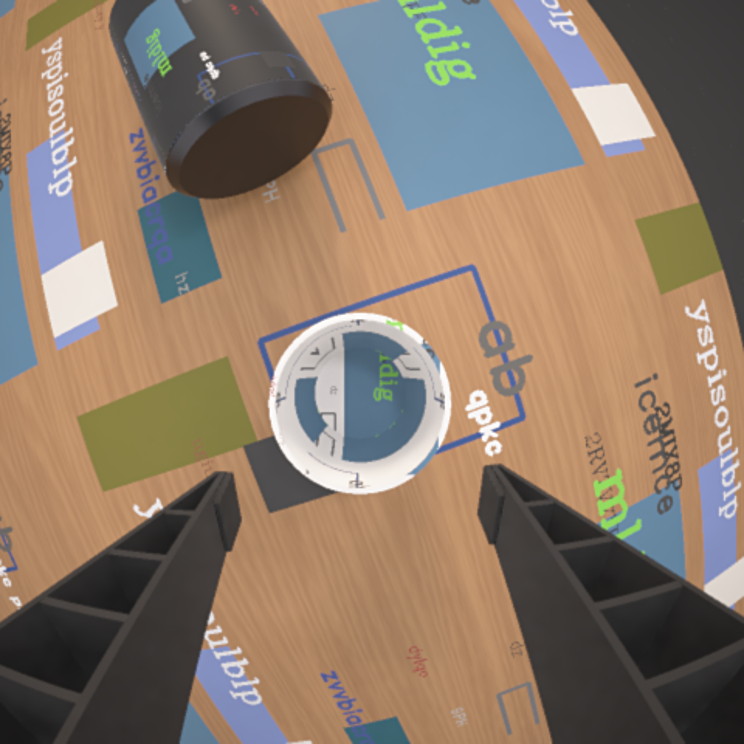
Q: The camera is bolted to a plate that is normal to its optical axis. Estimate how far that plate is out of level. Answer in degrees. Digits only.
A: 2
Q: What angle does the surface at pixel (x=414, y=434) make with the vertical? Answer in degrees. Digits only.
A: 10
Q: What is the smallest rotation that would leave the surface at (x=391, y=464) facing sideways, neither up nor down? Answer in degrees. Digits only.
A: 6
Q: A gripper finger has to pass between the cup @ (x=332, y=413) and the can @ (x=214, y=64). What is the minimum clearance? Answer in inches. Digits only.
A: 3
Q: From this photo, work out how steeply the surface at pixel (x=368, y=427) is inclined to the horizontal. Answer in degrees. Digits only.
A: 0
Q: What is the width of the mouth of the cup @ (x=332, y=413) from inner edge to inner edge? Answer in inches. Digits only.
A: 2
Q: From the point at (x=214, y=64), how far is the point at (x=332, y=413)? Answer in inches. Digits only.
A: 6
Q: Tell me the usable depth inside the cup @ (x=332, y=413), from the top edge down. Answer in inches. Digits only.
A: 2
